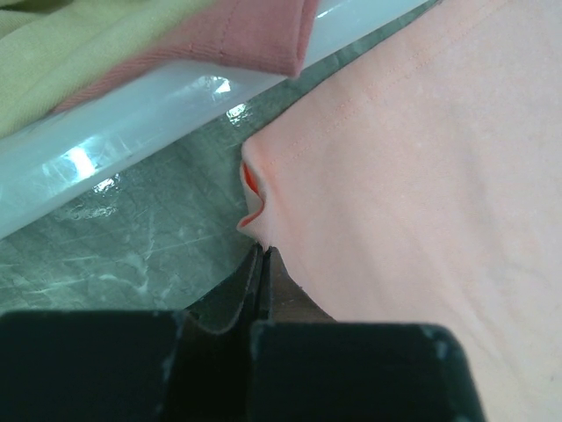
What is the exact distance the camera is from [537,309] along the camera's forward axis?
27.4 centimetres

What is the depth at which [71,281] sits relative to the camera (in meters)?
0.174

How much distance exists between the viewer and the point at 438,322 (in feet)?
0.813

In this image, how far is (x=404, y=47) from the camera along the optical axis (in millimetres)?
193

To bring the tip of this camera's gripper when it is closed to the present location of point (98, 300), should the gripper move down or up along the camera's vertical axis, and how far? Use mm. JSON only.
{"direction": "down", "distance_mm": 28}

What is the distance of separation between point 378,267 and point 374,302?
25 mm

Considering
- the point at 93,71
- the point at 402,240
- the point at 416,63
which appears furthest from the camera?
the point at 402,240

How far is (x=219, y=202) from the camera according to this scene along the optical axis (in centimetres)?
18.5

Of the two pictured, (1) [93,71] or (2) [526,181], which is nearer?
(1) [93,71]

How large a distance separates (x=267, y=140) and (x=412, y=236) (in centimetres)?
11.5

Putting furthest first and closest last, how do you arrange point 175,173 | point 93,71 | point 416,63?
point 416,63 > point 175,173 > point 93,71

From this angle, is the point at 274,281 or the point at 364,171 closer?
the point at 274,281

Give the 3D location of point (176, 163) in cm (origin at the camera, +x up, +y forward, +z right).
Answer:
(2.5, 17.5, -5.2)

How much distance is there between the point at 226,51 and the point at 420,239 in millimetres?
199

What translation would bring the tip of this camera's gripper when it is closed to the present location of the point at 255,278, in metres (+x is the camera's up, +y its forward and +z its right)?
(-0.002, -0.043, -0.002)

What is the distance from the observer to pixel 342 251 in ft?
0.698

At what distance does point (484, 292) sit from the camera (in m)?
0.254

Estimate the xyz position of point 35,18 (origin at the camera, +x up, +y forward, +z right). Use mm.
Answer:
(63, 110, -79)

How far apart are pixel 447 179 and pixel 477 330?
125 millimetres

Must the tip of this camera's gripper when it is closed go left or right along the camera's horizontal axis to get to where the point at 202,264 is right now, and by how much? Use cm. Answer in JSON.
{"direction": "left", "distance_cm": 3.7}

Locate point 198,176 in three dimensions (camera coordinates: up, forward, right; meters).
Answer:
(0.019, 0.179, -0.043)

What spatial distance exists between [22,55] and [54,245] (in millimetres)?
96

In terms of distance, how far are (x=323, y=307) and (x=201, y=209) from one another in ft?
0.326

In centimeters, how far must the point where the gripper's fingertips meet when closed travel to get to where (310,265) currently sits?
6.6

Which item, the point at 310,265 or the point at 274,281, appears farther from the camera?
the point at 310,265

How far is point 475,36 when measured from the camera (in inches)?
8.00

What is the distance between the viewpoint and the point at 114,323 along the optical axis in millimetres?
33
